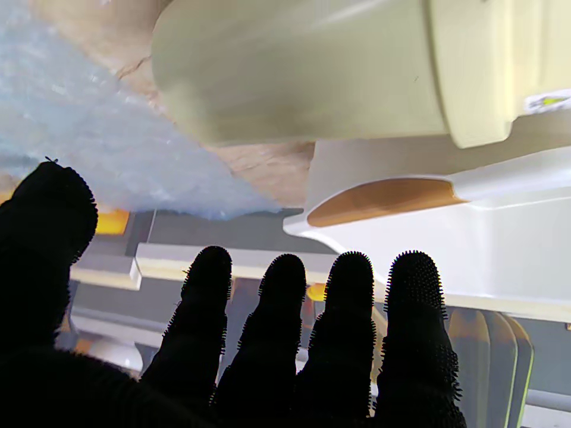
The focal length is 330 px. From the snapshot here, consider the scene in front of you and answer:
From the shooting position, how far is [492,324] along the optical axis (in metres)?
0.464

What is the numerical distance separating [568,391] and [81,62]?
615mm

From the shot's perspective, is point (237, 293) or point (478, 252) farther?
point (237, 293)

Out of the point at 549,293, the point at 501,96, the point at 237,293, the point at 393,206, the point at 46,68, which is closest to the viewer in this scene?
the point at 501,96

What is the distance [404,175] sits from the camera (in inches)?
6.40

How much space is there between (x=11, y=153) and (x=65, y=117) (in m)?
0.188

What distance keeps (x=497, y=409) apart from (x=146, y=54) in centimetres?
54.7

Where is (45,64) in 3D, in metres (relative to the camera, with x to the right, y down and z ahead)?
(-0.169, -0.105, 0.212)

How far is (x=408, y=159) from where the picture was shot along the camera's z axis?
0.534ft

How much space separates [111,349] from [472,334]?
627mm

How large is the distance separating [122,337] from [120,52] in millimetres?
584

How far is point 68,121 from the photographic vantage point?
0.297 metres

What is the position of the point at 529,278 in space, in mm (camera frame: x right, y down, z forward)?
(238, 64, 345)

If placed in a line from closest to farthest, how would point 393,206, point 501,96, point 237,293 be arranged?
point 501,96
point 393,206
point 237,293

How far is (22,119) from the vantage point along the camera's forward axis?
0.968 ft

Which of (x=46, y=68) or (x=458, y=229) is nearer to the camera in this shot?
(x=46, y=68)

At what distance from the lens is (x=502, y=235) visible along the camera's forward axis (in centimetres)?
35.5

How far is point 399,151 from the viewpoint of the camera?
0.167m

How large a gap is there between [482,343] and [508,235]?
0.189m

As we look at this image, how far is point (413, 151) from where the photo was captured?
16.2cm

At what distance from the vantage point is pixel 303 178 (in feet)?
1.404

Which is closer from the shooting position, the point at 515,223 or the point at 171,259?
the point at 515,223

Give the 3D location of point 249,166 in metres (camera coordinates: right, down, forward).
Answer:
(-0.045, -0.058, 0.393)
